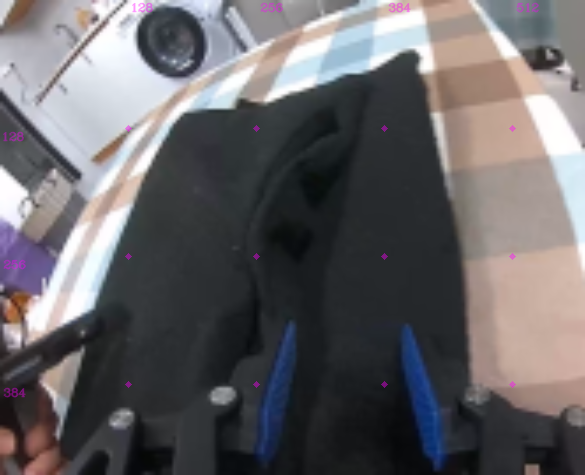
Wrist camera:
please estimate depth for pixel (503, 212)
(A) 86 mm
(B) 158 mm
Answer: B
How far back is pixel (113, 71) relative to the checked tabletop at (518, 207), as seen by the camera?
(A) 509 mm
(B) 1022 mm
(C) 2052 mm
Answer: C
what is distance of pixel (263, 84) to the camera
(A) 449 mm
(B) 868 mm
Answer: A
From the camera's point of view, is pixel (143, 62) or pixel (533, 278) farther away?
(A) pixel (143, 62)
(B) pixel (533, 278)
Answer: A
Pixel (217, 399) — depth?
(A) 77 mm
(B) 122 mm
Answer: A
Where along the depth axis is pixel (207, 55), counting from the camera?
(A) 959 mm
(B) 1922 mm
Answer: B
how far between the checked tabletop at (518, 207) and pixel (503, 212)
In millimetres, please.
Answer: 9 mm
